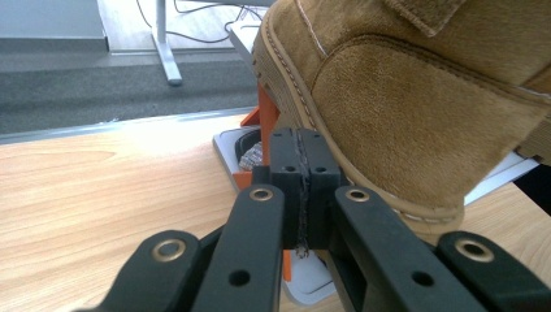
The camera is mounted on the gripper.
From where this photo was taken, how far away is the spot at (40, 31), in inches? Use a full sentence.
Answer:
Looking through the camera, the spot at (40, 31) is about 48.7 inches away.
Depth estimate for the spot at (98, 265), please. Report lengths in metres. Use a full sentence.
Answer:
The range from the camera to the spot at (98, 265) is 0.265 metres.
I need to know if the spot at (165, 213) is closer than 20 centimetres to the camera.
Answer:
no
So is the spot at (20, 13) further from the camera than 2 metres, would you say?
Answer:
no
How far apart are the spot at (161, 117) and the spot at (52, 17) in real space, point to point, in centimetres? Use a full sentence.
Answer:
From the spot at (161, 117) to the spot at (52, 17) it is 63.6 centimetres.
